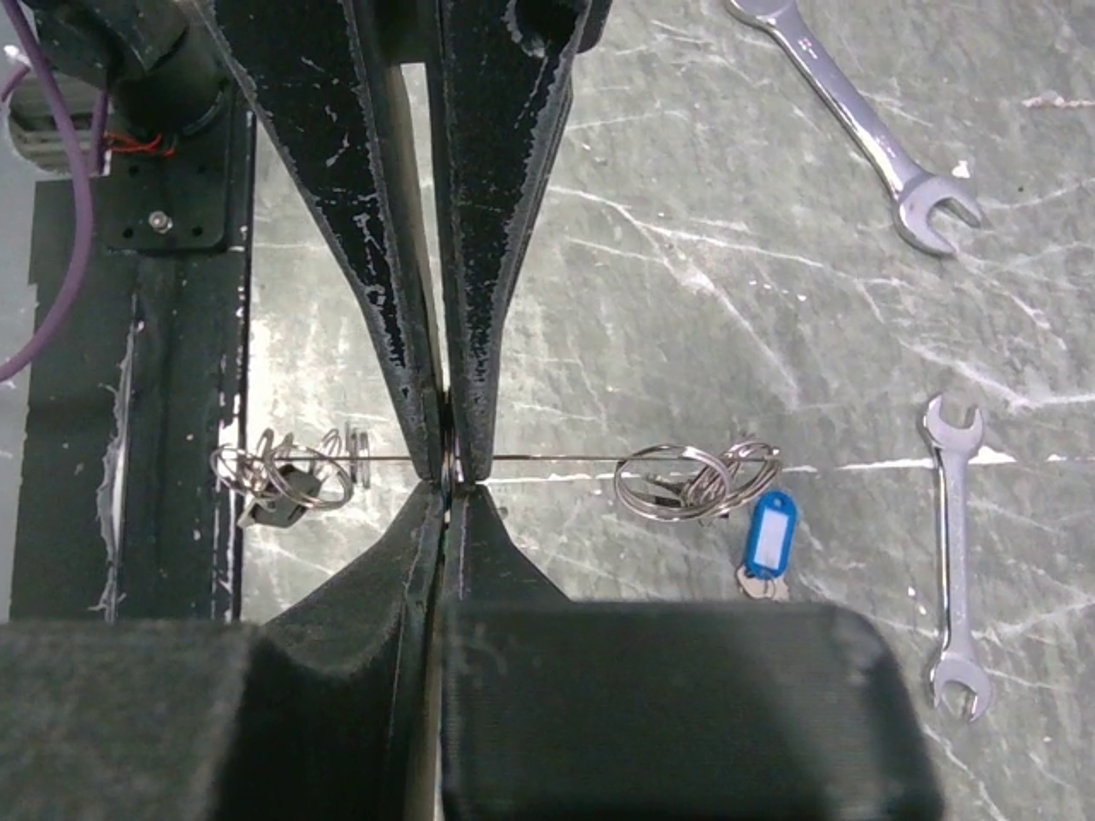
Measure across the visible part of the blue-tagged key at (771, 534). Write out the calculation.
True size ~ 4.9 cm
Opposite edges: (762, 579), (780, 492)
Size in the image = sqrt((780 - 762)**2 + (579 - 492)**2) = 89 px
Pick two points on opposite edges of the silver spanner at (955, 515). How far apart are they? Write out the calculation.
True size ~ 13.9 cm
Opposite edges: (952, 424), (962, 684)
Size in the image = sqrt((962 - 952)**2 + (684 - 424)**2) = 260 px
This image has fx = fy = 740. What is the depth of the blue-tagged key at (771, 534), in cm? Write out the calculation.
Distance from the camera = focal length * true size / size in the image = 740 * 4.9 / 89 = 40.7 cm
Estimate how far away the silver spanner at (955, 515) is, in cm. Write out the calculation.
Distance from the camera = focal length * true size / size in the image = 740 * 13.9 / 260 = 39.6 cm
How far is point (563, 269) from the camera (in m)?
0.44
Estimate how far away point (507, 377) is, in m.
0.42
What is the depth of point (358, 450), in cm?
41.2
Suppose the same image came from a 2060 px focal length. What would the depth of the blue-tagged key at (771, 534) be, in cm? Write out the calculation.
Distance from the camera = focal length * true size / size in the image = 2060 * 4.9 / 89 = 113.4 cm
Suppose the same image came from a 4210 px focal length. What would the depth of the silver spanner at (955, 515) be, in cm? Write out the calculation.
Distance from the camera = focal length * true size / size in the image = 4210 * 13.9 / 260 = 225.1 cm
